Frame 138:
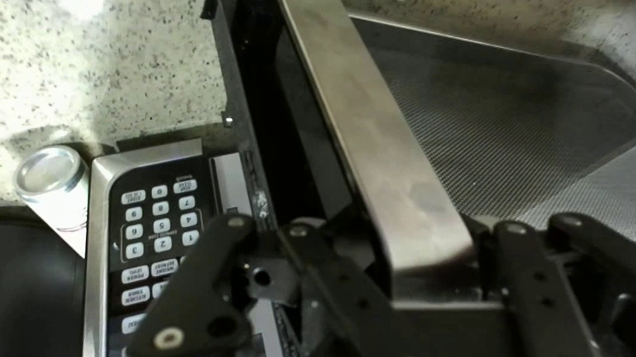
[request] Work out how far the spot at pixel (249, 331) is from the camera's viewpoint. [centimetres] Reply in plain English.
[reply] It's 9.6 cm away.
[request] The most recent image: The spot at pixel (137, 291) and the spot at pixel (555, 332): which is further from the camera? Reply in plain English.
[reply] That's the spot at pixel (137, 291).
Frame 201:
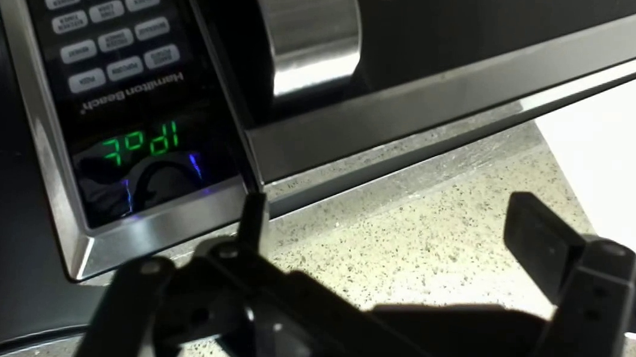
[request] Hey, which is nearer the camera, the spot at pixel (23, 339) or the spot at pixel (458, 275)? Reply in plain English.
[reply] Should be the spot at pixel (23, 339).
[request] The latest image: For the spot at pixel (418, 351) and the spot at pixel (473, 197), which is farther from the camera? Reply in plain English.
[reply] Looks like the spot at pixel (473, 197).
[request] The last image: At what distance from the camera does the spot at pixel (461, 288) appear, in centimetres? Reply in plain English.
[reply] I'd estimate 57.0 cm.
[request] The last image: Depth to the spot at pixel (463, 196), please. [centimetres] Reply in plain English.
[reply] Approximately 60.3 cm.
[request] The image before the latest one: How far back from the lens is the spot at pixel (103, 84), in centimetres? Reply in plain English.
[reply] Somewhere near 32.4 cm.
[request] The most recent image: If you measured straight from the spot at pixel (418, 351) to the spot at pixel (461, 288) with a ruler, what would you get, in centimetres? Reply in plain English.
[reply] My estimate is 53.4 cm.
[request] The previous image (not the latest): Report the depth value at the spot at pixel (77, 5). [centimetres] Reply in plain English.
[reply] The spot at pixel (77, 5) sits about 27.4 cm away.
